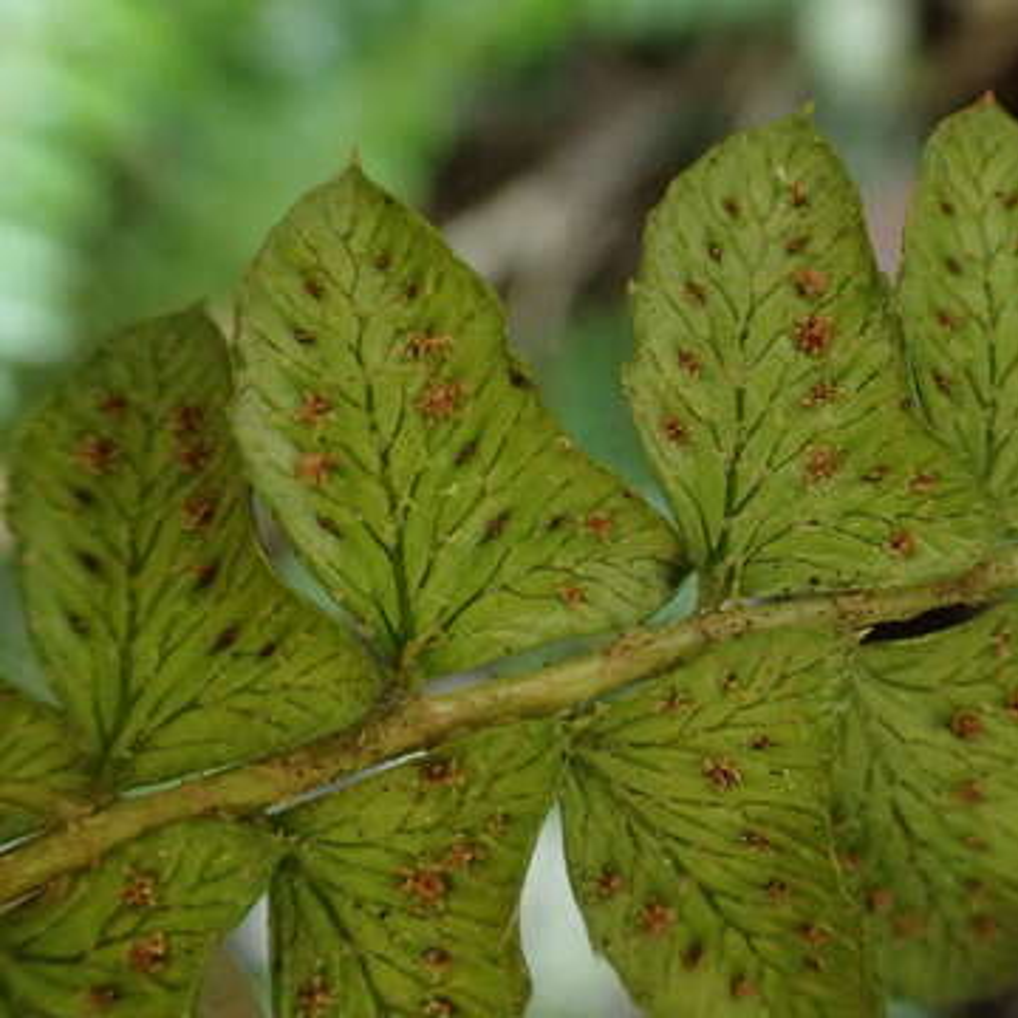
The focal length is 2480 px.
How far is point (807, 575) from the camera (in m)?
0.077
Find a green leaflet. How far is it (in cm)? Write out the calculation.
Pixel: (422, 448)
Opposite edges: (275, 233), (558, 634)
Apparent span = √((558 − 275)² + (634 − 233)²) = 491 px
Real span ≈ 1.4 cm
Depth = focal length × real span / apparent span = 2480 × 1.4 / 491 = 7.1 cm
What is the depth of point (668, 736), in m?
0.076
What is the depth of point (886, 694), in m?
0.080
